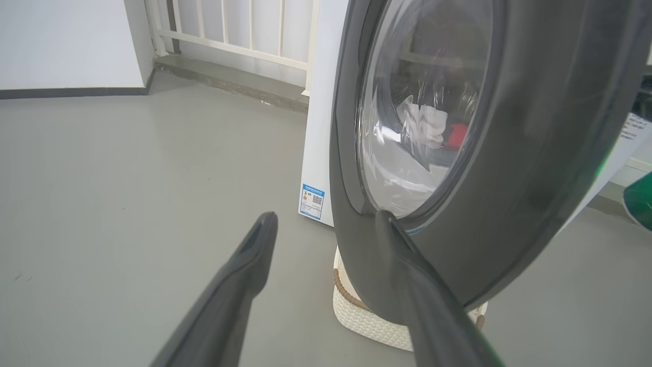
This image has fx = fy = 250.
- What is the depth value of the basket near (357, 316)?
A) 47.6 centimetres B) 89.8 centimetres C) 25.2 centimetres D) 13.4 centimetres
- A
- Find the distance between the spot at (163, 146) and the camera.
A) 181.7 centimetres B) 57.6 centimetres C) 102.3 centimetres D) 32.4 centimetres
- C
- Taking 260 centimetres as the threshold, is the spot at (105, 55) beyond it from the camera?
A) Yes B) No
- B
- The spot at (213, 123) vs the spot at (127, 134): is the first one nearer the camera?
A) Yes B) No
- B
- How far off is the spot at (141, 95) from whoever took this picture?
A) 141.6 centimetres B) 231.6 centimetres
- A
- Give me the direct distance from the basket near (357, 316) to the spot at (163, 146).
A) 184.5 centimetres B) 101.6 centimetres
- B
